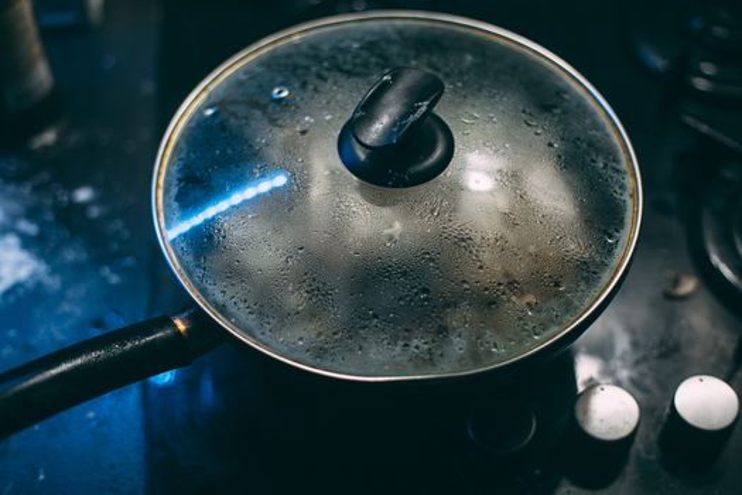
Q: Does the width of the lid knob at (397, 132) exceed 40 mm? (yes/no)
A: Yes
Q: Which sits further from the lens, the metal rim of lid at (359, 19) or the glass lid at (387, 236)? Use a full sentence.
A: From the camera's viewpoint, the farther of the glass lid at (387, 236) and the metal rim of lid at (359, 19) is the metal rim of lid.
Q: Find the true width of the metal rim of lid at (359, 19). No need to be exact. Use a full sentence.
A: The estimated width of the metal rim of lid at (359, 19) is 277 mm.
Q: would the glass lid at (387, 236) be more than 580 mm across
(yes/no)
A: No
